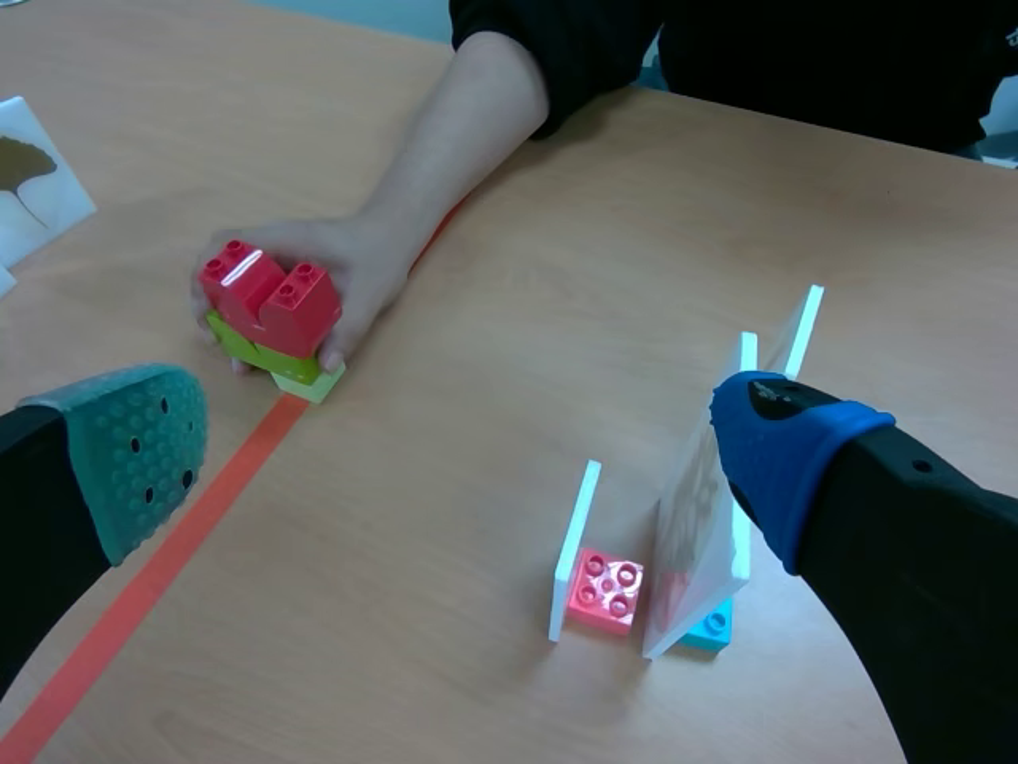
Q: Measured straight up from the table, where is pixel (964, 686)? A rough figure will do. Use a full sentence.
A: Pixel (964, 686) is 259 mm above the table.
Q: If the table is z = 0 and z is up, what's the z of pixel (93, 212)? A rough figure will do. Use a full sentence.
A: Measured up from the table, pixel (93, 212) is at 0 mm.
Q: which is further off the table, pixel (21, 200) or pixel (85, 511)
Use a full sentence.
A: Of pixel (21, 200) and pixel (85, 511), pixel (85, 511) is higher.
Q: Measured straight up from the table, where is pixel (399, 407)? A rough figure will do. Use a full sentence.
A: Pixel (399, 407) is 0 mm above the table.
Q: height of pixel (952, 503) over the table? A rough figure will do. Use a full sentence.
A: Relative to the table, the height of pixel (952, 503) is 268 mm.
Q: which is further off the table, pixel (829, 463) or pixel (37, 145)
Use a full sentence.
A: Of pixel (829, 463) and pixel (37, 145), pixel (829, 463) is higher.
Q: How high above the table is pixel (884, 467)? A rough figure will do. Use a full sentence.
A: Measured up from the table, pixel (884, 467) is at 261 mm.
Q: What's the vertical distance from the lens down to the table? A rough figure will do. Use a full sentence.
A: The lens's height over the table is 331 mm.
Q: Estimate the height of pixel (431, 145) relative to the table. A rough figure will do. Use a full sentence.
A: Relative to the table, the height of pixel (431, 145) is 65 mm.
